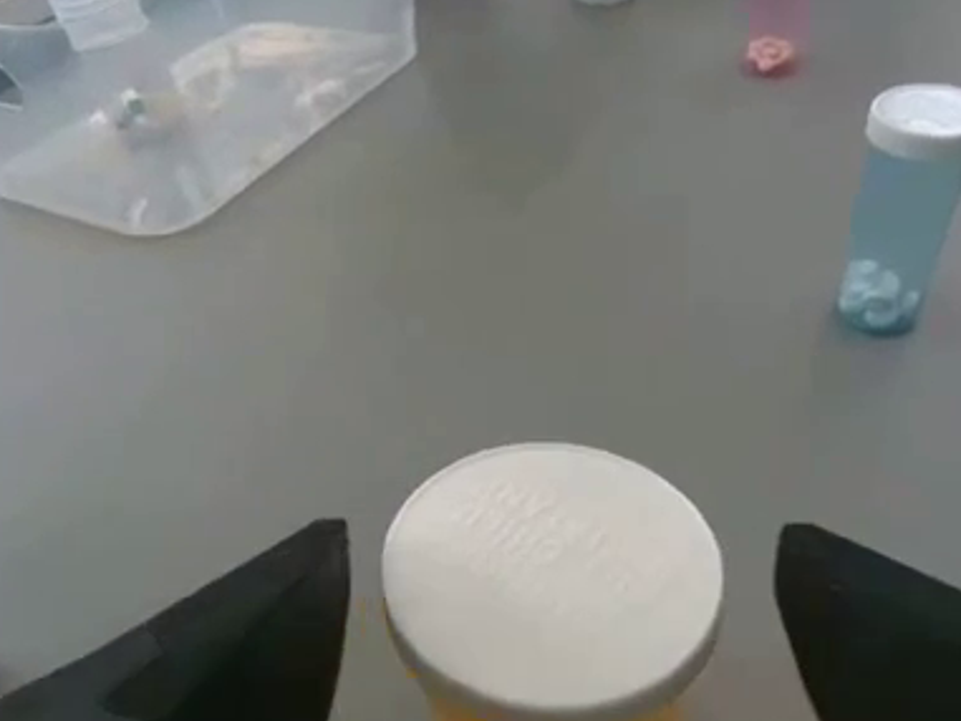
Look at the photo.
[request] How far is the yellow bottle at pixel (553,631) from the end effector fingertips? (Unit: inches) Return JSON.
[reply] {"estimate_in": 0.7}
